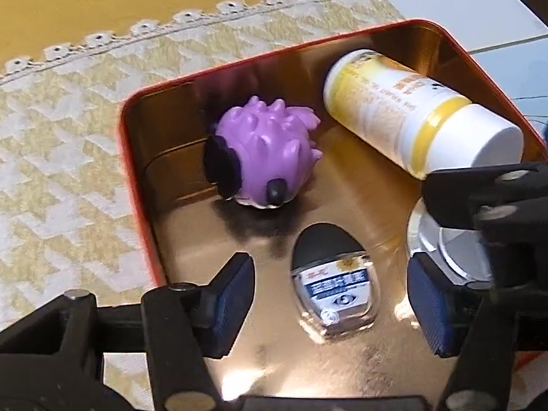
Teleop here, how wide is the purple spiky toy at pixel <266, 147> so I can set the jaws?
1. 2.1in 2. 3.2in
1.
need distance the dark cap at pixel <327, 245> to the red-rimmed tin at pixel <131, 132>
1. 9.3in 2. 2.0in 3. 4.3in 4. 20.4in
3.
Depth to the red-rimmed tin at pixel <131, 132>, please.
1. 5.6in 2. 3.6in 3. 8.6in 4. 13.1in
3.
